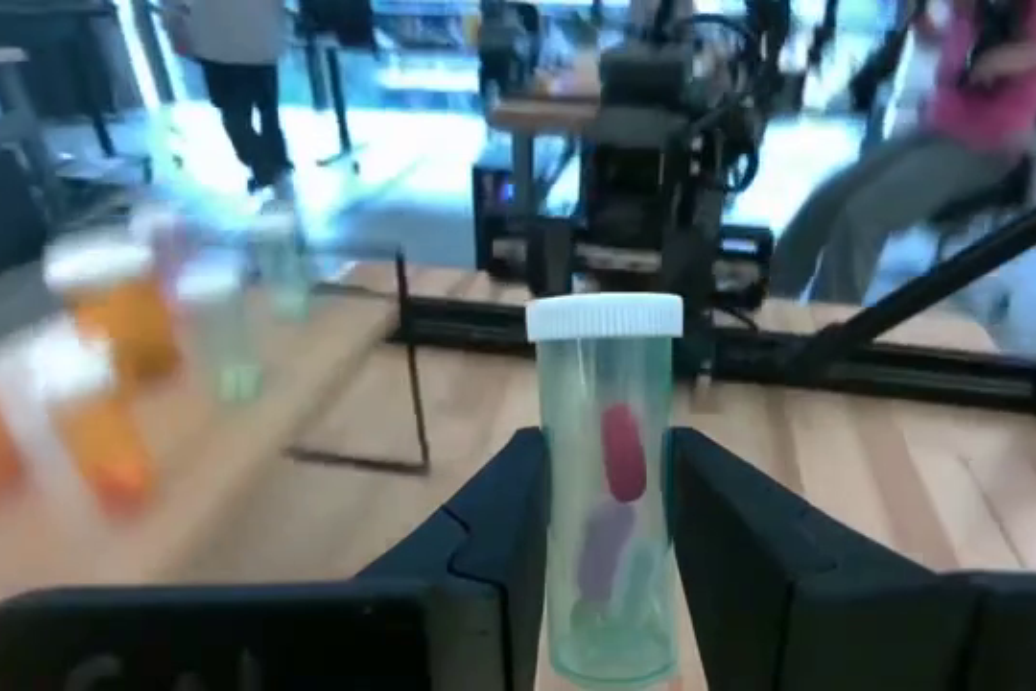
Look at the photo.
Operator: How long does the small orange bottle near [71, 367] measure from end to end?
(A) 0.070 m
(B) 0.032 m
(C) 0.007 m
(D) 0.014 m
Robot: A
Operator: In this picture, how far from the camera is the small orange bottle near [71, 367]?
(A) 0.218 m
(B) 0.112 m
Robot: A
